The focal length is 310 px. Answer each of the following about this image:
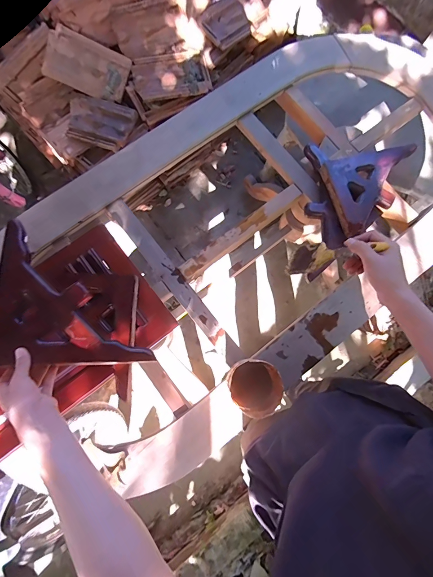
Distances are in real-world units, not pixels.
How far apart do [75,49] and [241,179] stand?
92.5cm

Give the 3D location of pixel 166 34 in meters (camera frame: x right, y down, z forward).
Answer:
(-0.214, -1.089, 1.328)

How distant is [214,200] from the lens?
170.7 centimetres

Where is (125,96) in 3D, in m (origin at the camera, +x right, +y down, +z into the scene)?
(-0.390, -0.822, 1.328)

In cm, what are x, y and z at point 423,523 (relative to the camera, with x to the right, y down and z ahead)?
(14.1, 16.1, 21.2)

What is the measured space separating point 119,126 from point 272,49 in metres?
0.837

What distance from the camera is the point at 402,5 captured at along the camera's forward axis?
67.95 inches

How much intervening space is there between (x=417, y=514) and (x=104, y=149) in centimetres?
141.9

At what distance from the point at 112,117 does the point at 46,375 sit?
3.635ft

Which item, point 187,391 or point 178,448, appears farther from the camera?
point 187,391

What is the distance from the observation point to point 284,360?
0.785 meters

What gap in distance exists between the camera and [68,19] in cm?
121.2

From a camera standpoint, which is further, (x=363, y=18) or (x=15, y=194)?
(x=363, y=18)

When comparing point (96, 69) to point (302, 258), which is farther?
point (96, 69)

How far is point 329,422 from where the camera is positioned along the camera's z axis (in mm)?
474

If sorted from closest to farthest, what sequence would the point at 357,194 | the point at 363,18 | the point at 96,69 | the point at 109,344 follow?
the point at 109,344
the point at 357,194
the point at 96,69
the point at 363,18

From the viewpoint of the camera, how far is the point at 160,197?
1671 mm

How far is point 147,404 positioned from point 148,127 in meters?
1.259

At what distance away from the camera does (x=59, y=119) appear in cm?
130.7

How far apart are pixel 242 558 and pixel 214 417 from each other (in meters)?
0.566

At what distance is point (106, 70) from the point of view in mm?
1273

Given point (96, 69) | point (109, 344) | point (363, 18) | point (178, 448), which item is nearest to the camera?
point (109, 344)

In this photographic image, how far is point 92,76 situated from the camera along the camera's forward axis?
1.280 meters
